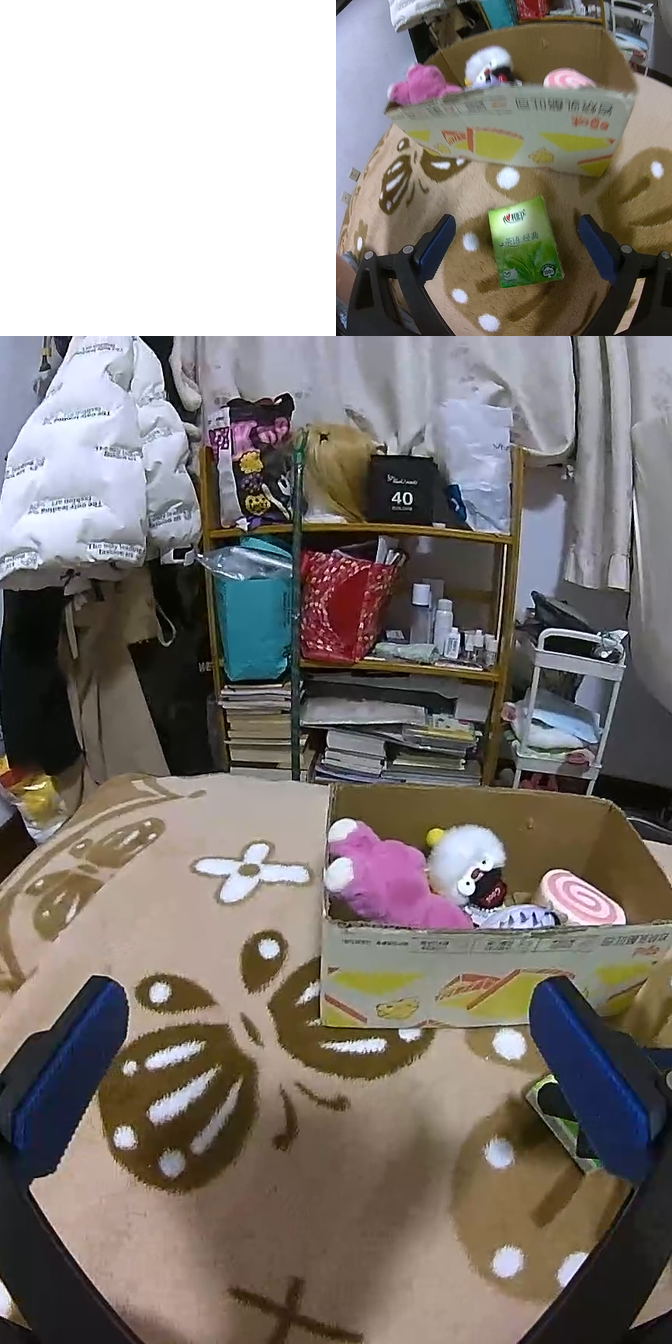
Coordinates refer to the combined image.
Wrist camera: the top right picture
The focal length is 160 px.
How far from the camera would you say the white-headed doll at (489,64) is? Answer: Approximately 15.6 cm
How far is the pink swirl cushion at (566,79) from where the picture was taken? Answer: Approximately 14.4 cm
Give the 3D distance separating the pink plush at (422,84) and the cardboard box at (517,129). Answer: Approximately 12.1 cm
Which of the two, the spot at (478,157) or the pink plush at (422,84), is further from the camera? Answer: The spot at (478,157)
